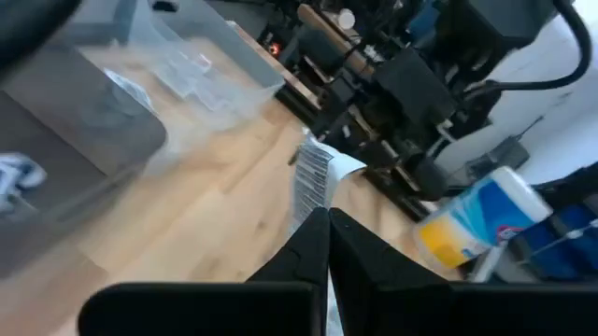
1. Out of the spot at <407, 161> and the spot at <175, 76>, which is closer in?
the spot at <407, 161>
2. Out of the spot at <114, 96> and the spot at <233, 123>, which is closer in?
the spot at <114, 96>
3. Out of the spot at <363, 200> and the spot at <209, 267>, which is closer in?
the spot at <209, 267>
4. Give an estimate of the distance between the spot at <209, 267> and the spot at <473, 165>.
approx. 182.0 inches
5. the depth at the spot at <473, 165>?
approx. 164.5 inches
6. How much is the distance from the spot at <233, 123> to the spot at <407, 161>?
approx. 11.2 inches
